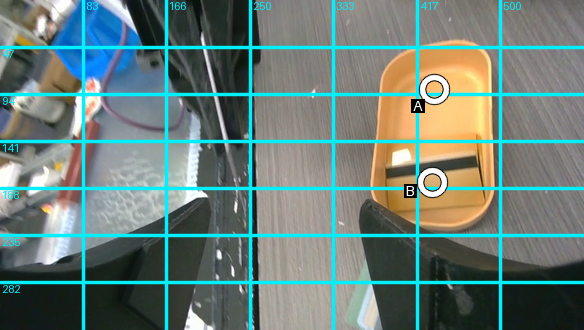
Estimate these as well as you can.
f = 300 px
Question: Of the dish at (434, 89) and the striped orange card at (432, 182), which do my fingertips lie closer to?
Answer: striped orange card

